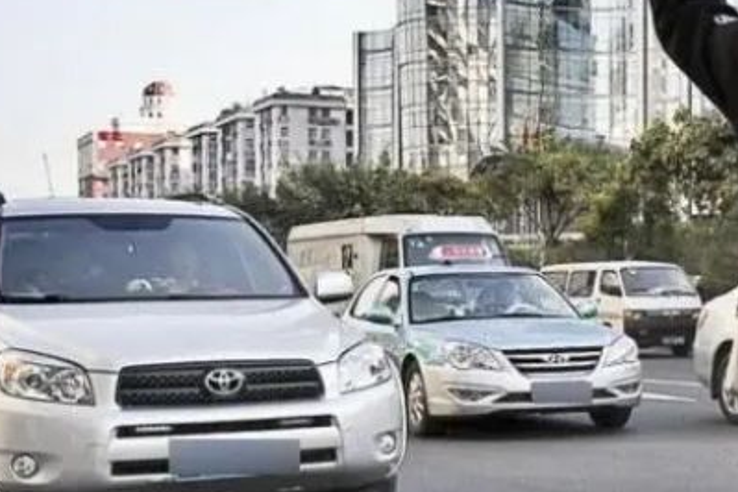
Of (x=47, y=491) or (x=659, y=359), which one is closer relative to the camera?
(x=47, y=491)

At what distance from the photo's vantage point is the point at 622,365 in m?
13.6

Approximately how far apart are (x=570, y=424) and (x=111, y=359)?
823 cm

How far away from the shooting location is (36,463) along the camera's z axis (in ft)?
23.7

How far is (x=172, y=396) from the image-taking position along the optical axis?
24.2ft

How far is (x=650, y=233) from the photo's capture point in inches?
1895

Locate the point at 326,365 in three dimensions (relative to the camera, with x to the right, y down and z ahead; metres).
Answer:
(-0.18, 0.52, 7.61)

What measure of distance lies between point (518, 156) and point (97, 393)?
183ft

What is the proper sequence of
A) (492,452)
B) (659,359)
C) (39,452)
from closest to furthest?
(39,452)
(492,452)
(659,359)

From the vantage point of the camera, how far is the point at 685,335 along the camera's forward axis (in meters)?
29.2

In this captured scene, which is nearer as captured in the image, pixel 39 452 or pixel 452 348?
pixel 39 452

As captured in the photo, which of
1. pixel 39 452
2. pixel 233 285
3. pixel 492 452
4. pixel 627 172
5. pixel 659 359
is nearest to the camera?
pixel 39 452

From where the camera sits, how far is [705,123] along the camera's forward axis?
1912 inches

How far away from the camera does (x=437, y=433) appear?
14077 mm

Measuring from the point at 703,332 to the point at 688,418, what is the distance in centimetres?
156

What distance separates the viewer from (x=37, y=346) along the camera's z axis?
742cm

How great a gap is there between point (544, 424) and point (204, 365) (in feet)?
26.5

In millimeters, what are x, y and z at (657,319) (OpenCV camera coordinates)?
(4812, 1216, 29149)

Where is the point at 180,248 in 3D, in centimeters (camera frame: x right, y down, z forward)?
(-93, 2, 871)

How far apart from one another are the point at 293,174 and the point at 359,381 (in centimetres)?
7015

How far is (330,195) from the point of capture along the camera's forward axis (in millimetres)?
76239

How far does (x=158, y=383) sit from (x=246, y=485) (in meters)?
0.57

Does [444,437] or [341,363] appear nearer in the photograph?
[341,363]
